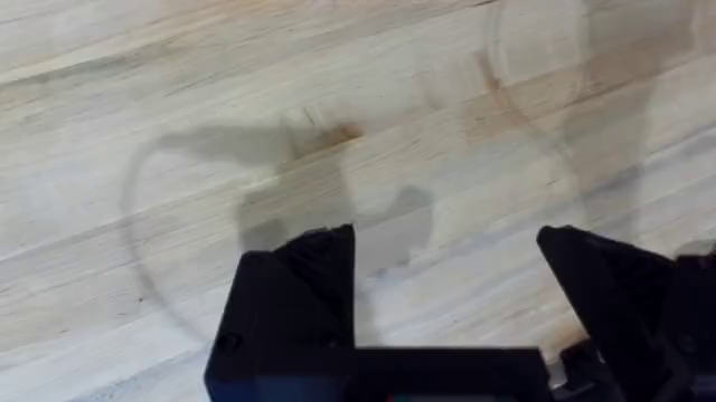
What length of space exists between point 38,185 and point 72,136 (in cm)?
5.1

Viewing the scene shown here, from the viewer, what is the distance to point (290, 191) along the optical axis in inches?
15.79

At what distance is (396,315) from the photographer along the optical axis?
0.436 metres

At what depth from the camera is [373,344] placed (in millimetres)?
433

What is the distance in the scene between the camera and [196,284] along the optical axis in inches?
15.26

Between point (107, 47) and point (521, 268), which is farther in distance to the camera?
point (521, 268)

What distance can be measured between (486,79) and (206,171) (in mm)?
305

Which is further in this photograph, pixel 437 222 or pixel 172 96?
pixel 437 222

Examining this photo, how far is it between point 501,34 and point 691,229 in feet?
1.169

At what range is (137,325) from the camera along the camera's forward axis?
0.378 meters

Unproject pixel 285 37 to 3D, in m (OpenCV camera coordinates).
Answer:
(-0.066, -0.161, 0.390)

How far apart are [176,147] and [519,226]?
0.370 meters

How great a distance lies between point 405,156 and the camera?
0.426 metres

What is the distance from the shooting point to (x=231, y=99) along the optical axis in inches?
15.07

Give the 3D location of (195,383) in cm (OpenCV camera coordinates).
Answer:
(-15.4, 17.3, 39.3)

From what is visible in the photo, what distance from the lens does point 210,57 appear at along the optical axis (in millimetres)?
376

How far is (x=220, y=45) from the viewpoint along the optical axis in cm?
37.7

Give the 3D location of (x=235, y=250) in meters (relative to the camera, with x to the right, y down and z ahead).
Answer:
(-0.115, 0.044, 0.394)

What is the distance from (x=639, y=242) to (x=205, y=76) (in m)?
0.532

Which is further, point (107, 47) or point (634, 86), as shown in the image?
point (634, 86)

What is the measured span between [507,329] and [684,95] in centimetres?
36.4
